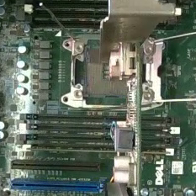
Query: What distance separates the point at (8, 186) from the camera?
Result: Roughly 13.2 inches.
Query: For the point at (114, 27) and the point at (155, 171), whose distance to the camera is larger?
Result: The point at (155, 171).
Query: I need to know if the point at (157, 112) is closer than 18 inches to the camera.
Result: Yes.
